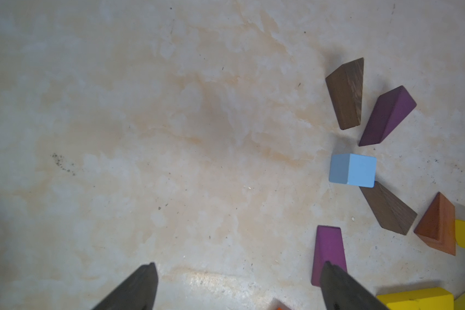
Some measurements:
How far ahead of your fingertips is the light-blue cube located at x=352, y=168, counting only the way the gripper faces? Roughly 4.0 in
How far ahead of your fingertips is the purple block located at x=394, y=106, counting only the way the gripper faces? Roughly 5.3 in
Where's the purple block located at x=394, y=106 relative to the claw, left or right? Right
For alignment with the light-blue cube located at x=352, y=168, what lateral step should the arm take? Right by 4.7 in
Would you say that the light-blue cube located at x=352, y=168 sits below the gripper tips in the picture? No
